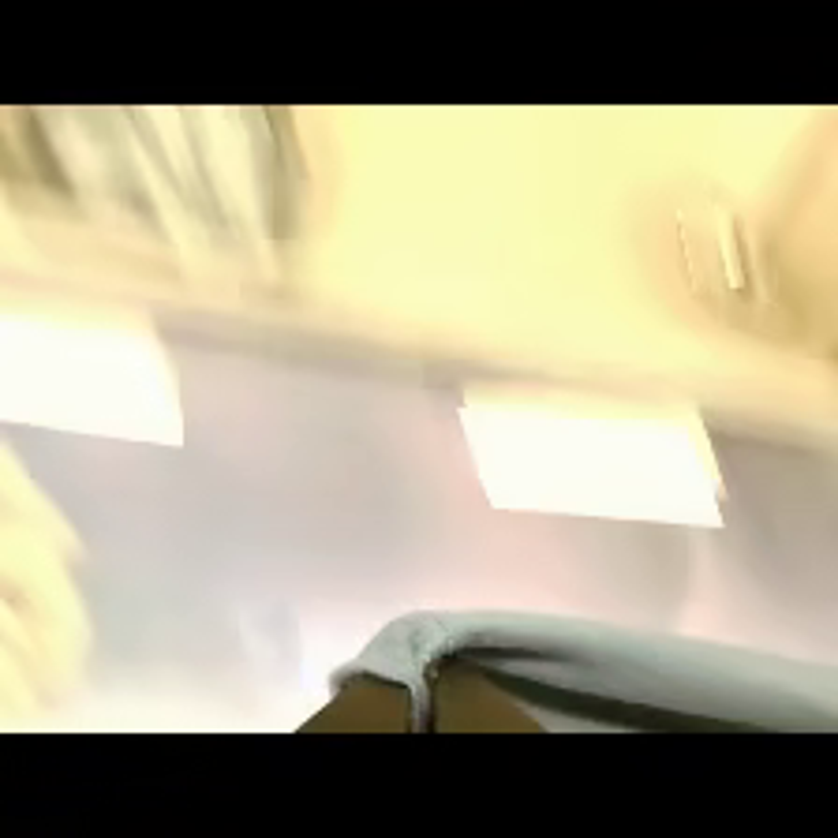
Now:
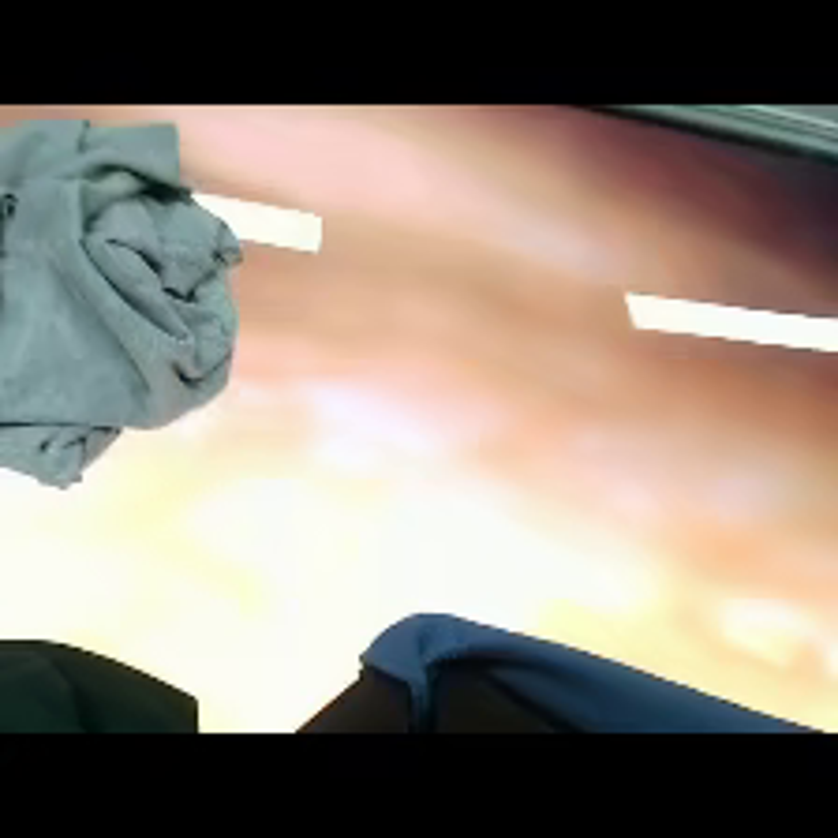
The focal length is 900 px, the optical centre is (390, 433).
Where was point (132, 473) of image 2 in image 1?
out of view
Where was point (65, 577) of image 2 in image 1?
out of view
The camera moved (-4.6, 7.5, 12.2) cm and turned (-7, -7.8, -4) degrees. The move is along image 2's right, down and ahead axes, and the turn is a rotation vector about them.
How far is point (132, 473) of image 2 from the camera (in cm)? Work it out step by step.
In image 1: out of view, so can't triangulate
Depth by eye ~ 48.6 cm
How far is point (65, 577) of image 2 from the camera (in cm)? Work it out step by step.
In image 1: out of view, so can't triangulate
Depth by eye ~ 44.9 cm
